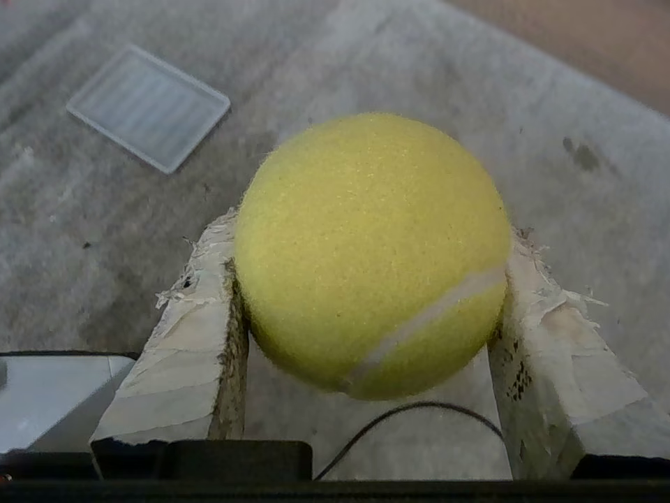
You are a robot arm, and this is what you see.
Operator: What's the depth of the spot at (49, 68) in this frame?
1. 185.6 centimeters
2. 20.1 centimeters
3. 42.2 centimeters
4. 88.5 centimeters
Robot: 4
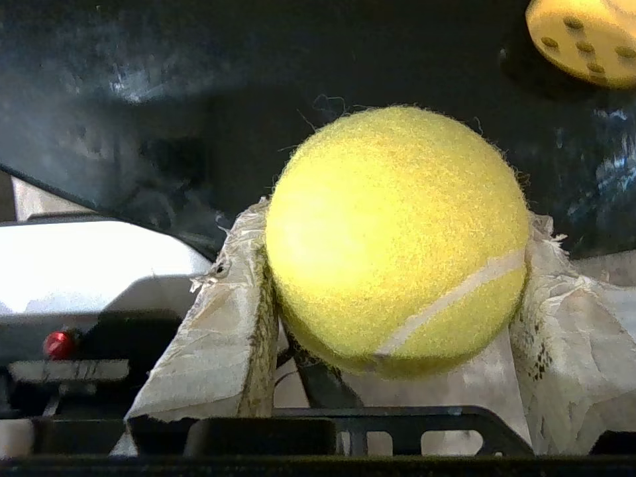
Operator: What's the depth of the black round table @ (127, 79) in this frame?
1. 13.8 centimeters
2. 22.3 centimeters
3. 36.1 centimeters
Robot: 2
